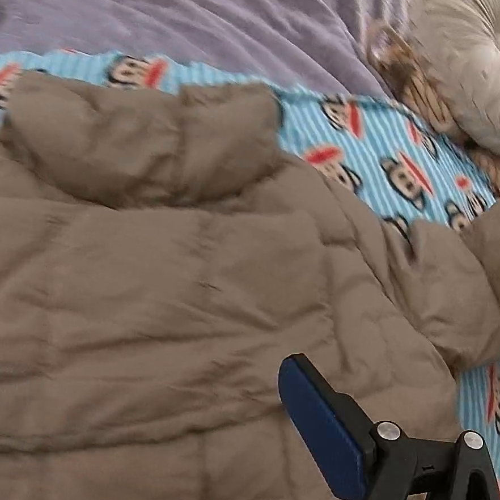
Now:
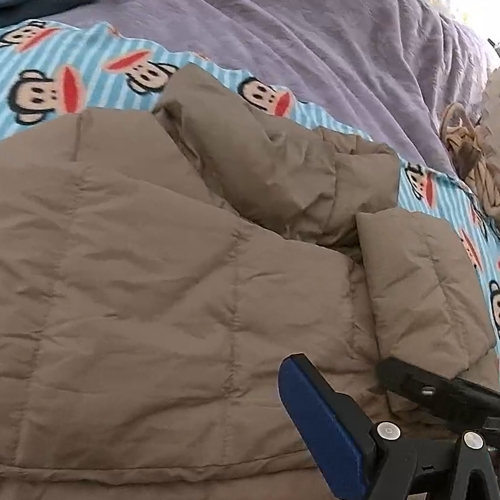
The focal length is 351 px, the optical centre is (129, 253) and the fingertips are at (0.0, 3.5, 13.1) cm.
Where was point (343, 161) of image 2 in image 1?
[192, 115]
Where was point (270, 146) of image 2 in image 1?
[89, 126]
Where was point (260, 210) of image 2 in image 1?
[93, 189]
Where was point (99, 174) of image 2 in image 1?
out of view
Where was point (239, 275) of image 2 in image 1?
[50, 257]
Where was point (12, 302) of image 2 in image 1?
out of view
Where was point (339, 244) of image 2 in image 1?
[200, 199]
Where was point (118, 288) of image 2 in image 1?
out of view
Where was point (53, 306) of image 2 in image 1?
out of view
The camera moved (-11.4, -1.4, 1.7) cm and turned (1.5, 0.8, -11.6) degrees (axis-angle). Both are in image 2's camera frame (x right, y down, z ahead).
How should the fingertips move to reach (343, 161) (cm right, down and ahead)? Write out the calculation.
In image 1: (192, 115)
Lens distortion: too large to triangulate
Depth ~ 25.0 cm
Right of the camera ~ 18.2 cm
Down from the camera ~ -7.9 cm
From the fingertips = (right, down, depth) - fingertips = (18.2, -7.9, 25.0) - (0.0, 3.5, 13.1) = (18.2, -11.4, 11.9) cm
Between the fingers? no
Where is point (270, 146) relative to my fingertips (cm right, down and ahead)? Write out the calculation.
In image 1: (89, 126)
Lens distortion: too large to triangulate
Depth ~ 23.0 cm
Right of the camera ~ 10.2 cm
Down from the camera ~ -7.7 cm
From the fingertips = (right, down, depth) - fingertips = (10.2, -7.7, 23.0) - (0.0, 3.5, 13.1) = (10.2, -11.2, 9.9) cm
Between the fingers? no
